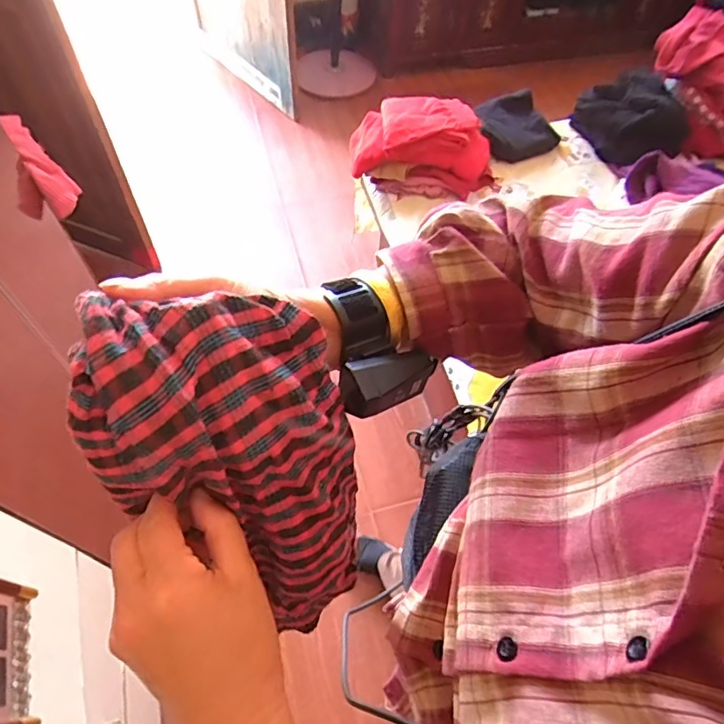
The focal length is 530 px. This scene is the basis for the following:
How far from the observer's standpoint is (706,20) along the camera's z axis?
5.120ft

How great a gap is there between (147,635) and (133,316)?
0.148m

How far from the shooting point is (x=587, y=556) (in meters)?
0.246

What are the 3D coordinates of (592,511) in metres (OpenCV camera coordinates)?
(0.111, 0.072, 0.255)

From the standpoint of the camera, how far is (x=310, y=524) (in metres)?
0.327

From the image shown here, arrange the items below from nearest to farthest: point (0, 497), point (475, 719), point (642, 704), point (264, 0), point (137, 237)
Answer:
point (642, 704) → point (475, 719) → point (0, 497) → point (137, 237) → point (264, 0)

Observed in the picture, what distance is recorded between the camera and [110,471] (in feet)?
0.913

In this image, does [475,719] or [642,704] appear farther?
[475,719]

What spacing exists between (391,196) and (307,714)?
1.231 m

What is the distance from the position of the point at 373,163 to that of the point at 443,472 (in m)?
1.051

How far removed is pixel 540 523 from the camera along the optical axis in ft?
0.909

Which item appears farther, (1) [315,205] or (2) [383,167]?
(1) [315,205]

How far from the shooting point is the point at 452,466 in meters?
0.463

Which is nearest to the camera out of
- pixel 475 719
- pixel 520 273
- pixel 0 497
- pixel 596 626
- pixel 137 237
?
pixel 596 626

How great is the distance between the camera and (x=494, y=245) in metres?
0.367

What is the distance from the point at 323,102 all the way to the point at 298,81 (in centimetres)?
14.7

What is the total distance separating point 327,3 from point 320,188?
40.11 inches

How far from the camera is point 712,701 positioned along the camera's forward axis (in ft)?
0.604

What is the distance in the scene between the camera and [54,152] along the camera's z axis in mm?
1470

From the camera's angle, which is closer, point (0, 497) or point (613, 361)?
point (613, 361)

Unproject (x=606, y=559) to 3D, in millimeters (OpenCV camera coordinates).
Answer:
(110, 89, 237)

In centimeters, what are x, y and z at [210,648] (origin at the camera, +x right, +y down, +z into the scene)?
(-7.0, 13.3, 24.5)

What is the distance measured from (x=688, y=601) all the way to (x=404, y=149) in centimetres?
124.3
